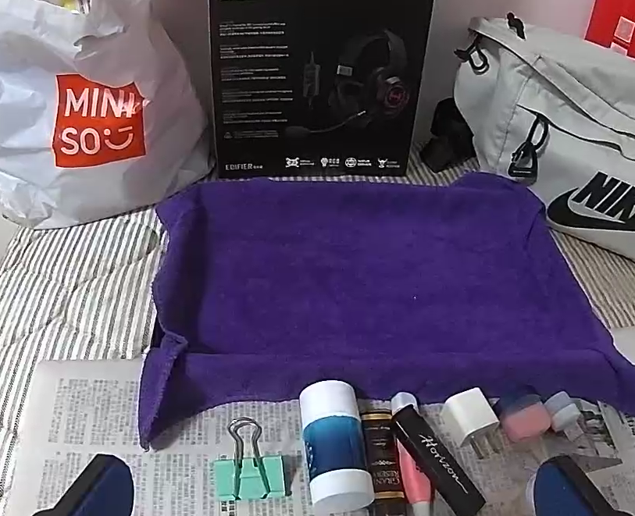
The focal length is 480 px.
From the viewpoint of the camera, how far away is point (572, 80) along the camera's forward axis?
1.304 feet

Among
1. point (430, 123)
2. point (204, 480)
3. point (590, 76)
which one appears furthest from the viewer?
point (430, 123)

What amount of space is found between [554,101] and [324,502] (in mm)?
413

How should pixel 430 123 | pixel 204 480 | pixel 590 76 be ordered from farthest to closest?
pixel 430 123, pixel 590 76, pixel 204 480

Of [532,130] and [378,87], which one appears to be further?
[378,87]

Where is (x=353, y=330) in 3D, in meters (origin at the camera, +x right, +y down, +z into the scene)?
(0.027, 0.055, 0.358)

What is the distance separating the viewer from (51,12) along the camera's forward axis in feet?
0.923

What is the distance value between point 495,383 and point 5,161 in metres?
0.486

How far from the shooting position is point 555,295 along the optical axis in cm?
37.6

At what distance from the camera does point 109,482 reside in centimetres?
9.0

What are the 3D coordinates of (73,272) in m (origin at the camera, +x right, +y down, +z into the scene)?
(-0.228, 0.007, 0.409)

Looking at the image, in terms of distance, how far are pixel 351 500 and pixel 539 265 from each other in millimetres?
279

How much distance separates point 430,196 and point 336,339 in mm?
189

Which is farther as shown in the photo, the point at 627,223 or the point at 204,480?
the point at 627,223

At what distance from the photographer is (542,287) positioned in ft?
1.300

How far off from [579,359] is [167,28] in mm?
476

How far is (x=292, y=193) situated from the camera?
0.450 meters

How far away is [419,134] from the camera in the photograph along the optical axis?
0.603 m

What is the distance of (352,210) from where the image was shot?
17.97 inches

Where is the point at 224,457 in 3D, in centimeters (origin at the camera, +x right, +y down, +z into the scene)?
(-6.0, 12.5, 28.1)

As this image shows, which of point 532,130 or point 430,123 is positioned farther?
point 430,123

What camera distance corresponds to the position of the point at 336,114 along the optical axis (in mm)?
483

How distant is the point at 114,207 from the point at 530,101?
1.387ft
